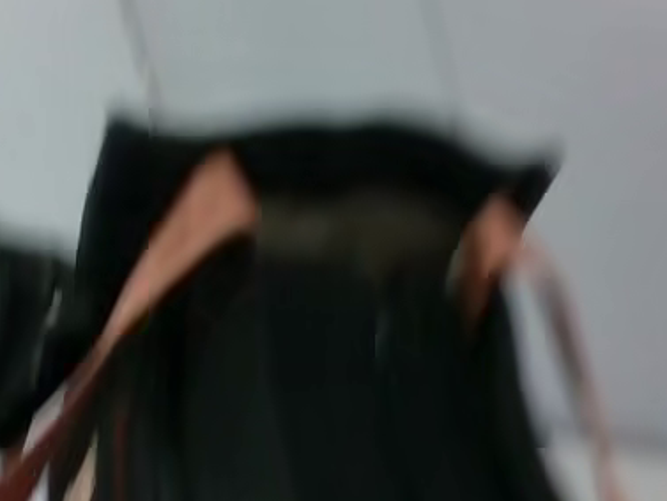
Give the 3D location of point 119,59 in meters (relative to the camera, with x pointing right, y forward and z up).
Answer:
(-0.211, 1.039, 0.188)

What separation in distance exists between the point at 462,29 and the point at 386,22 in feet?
0.236

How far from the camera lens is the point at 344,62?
2.835 ft

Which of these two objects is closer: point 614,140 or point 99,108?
point 614,140

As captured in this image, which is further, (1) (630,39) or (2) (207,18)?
(2) (207,18)

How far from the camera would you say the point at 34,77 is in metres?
0.988

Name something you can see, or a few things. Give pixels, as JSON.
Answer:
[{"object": "bag", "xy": [315, 354]}]

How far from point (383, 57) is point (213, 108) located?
0.723ft

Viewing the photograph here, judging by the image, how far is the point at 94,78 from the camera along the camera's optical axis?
1025mm

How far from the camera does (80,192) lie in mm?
1024

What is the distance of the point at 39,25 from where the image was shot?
3.243ft

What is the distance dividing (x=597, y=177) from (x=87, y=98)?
513 mm

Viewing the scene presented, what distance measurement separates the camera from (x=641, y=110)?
69.2 cm

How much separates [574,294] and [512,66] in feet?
0.561

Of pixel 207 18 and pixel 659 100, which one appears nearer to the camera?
pixel 659 100

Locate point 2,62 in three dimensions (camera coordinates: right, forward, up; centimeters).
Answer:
(-30.5, 97.0, 17.3)

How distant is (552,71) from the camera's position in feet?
2.404

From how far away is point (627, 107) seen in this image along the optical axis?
699 mm
